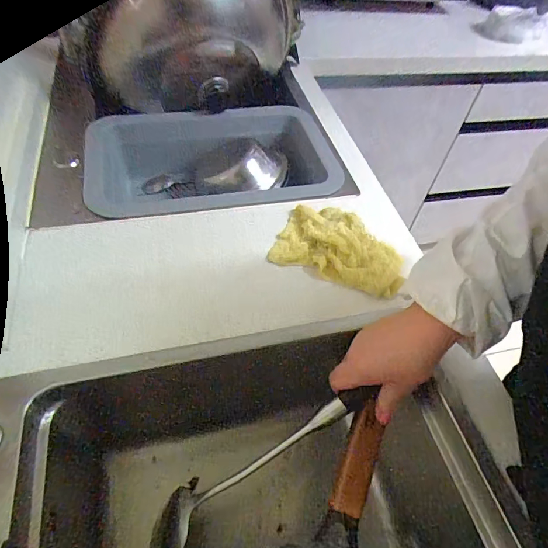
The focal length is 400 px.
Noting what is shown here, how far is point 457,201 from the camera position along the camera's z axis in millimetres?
1371

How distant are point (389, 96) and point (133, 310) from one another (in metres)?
0.845

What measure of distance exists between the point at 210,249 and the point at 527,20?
1078 millimetres

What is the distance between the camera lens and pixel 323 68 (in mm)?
865

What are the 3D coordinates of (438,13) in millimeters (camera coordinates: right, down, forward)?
(440, -697, 1067)

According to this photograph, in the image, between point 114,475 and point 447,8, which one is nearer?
point 114,475

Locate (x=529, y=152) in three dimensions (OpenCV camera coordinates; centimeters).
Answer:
(84.6, -40.1, 131.9)

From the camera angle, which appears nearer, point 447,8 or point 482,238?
point 482,238

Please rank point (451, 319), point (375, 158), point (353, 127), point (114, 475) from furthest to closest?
point (375, 158) → point (353, 127) → point (114, 475) → point (451, 319)

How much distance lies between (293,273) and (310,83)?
0.556 m

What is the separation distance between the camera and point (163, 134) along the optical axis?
0.686 meters

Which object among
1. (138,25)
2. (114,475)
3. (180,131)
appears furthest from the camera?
(180,131)

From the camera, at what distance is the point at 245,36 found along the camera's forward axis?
2.192ft

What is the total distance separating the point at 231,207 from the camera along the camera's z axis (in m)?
0.544

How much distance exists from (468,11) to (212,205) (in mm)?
1041

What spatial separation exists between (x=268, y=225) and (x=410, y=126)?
73.4 cm

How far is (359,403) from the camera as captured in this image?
41.4 cm

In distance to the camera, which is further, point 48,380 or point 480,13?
point 480,13

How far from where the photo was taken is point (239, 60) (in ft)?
2.365

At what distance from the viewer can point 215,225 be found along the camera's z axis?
1.725ft

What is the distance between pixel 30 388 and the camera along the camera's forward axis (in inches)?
14.55

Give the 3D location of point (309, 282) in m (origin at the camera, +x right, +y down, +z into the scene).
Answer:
(0.043, 0.010, 0.478)

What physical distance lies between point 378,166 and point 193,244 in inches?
33.54
